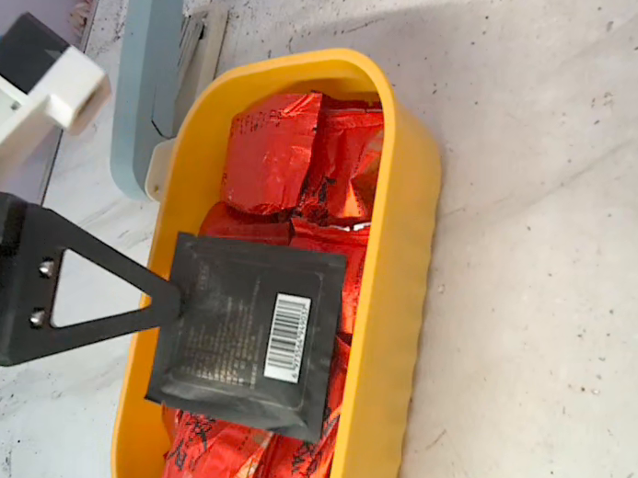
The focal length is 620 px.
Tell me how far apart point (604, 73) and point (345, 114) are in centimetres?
11.9

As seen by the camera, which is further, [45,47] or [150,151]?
[150,151]

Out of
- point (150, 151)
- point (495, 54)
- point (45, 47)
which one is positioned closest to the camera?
point (45, 47)

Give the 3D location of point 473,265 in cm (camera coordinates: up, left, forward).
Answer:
(-1.1, -7.5, 30.1)

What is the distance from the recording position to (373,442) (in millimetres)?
269

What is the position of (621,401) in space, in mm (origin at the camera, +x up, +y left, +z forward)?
(-59, -120, 247)

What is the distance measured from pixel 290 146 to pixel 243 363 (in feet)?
0.326

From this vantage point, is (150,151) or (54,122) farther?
(150,151)

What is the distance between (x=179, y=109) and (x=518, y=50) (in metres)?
0.260

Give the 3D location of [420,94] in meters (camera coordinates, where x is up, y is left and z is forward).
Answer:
(0.076, -0.056, 0.343)

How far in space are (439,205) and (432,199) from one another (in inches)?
0.56

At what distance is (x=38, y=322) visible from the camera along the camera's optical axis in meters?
0.276

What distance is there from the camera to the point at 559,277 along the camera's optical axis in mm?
272

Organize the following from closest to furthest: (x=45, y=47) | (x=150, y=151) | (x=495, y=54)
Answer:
(x=45, y=47), (x=495, y=54), (x=150, y=151)

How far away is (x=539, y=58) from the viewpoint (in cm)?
30.0

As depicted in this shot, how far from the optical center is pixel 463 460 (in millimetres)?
284

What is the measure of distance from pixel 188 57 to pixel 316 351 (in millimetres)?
279

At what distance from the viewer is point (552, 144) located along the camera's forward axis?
28.7cm

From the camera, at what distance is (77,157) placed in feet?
1.974

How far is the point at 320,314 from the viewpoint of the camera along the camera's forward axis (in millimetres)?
279

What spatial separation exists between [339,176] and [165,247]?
0.126 metres

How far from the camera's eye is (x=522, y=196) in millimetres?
291

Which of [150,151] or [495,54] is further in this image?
[150,151]
